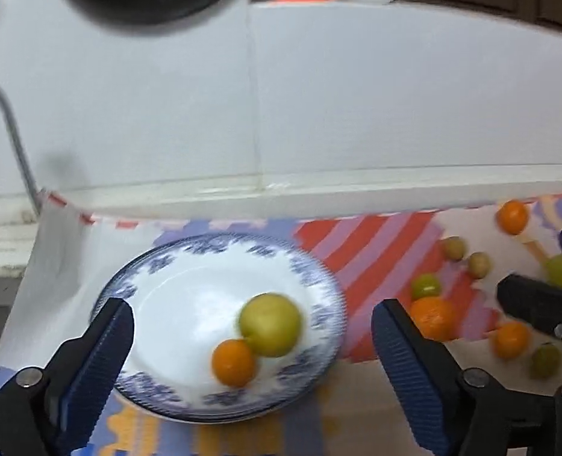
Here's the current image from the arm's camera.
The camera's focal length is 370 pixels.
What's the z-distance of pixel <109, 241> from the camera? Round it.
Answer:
about 38 centimetres
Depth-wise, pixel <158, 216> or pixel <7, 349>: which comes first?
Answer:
pixel <7, 349>
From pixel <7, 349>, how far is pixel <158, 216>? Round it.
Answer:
about 23 centimetres
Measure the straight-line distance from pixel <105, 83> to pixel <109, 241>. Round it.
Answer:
about 17 centimetres
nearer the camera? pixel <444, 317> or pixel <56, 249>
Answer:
pixel <444, 317>
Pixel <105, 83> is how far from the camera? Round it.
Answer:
about 34 centimetres
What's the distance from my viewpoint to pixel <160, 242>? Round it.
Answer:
about 39 centimetres
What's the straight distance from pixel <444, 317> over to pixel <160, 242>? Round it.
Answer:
about 29 centimetres
